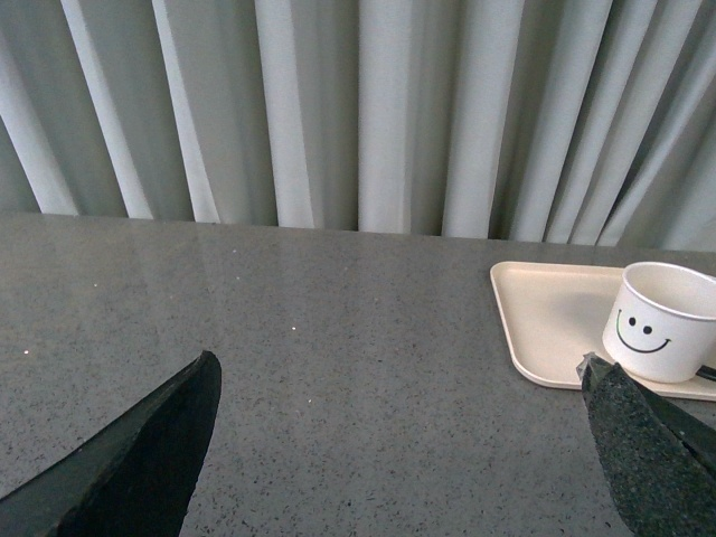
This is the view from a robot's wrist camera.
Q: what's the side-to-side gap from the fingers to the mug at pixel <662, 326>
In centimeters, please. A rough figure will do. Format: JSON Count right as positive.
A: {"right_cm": 26}
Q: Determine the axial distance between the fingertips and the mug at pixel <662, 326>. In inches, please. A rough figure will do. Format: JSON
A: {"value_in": 9}
